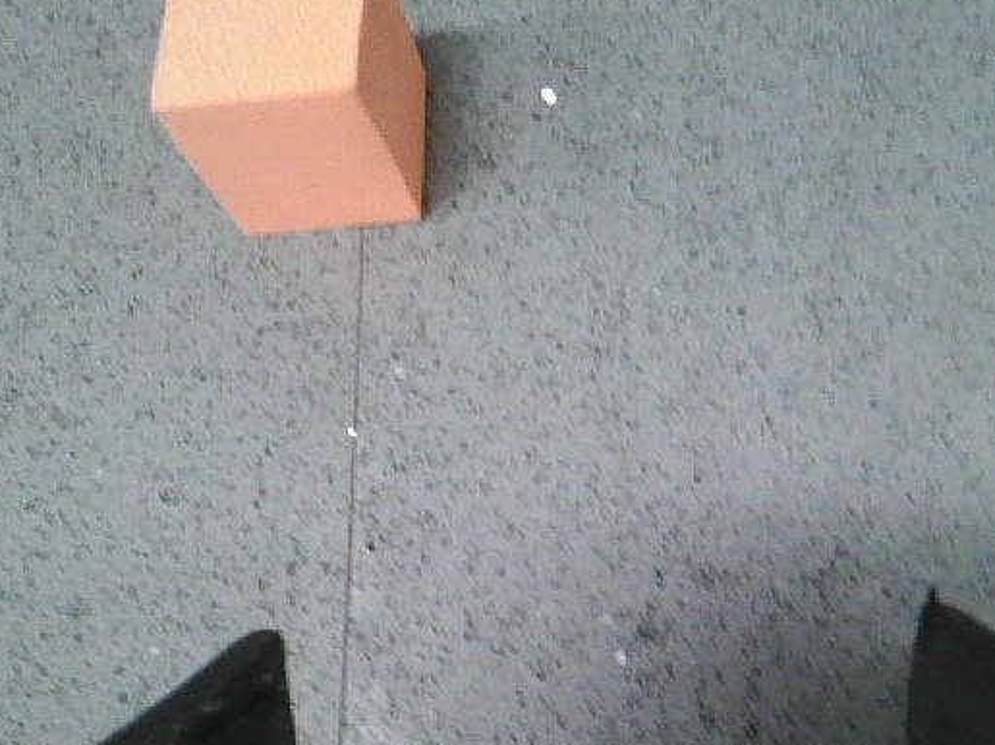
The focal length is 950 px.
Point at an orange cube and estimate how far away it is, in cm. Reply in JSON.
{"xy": [290, 87], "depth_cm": 26.2}
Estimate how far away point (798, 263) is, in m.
0.296
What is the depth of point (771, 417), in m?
0.278
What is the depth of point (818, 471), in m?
0.270
